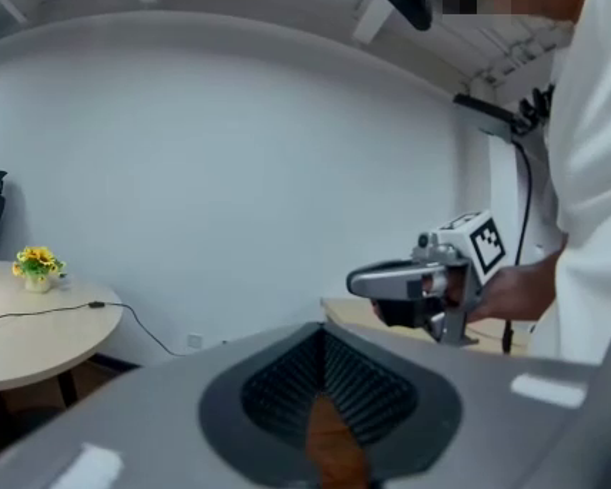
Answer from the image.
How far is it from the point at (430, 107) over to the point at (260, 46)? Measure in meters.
1.43
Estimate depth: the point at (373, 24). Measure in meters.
1.03
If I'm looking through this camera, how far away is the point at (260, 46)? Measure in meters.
1.05
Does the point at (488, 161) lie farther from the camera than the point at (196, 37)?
Yes
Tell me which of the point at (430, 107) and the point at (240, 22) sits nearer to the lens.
point at (240, 22)
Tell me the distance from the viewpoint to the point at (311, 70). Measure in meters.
1.16
